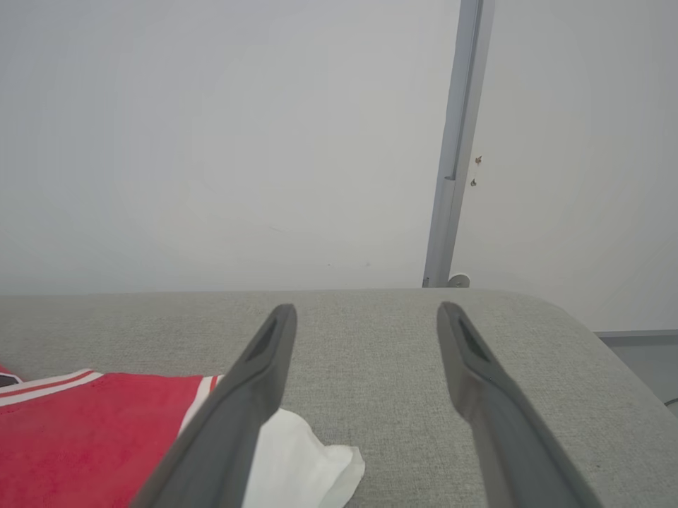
[request] Along the viewing direction, how far away is the garment at <49, 438>? (Unit: centimeters)
Write NOT_FOUND for anything that's not in the picture.
[reply] Maybe 21.7 cm.
[request] depth of the grey post
(Unit: centimeters)
Write NOT_FOUND for anything that's not in the picture.
[reply] Somewhere near 56.9 cm.
[request] closer to camera: the surface at <625, 264> or the surface at <142, 432>?
[reply] Should be the surface at <142, 432>.
